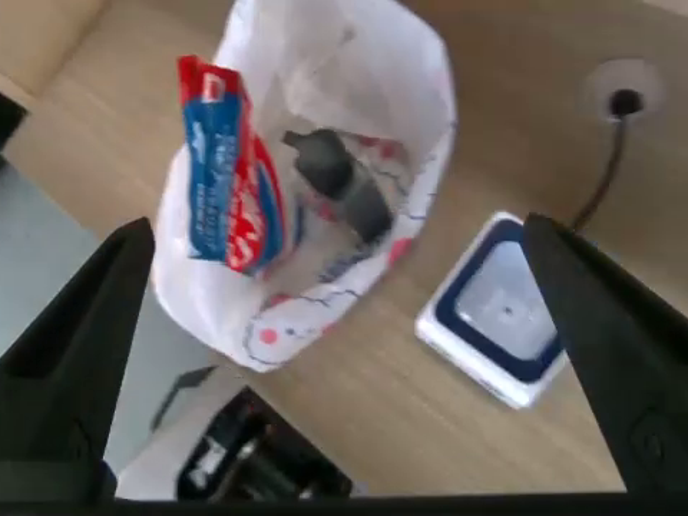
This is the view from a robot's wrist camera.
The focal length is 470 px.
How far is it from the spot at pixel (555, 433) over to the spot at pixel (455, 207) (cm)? 18.6 cm
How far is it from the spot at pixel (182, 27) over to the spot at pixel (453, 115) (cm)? 32.9 cm
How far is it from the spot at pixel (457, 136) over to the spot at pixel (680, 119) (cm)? 16.3 cm
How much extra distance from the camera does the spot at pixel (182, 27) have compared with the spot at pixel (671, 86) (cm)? 12.7 cm
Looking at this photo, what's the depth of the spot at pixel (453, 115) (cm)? 42.0 cm
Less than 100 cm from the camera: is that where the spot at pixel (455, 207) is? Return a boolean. True
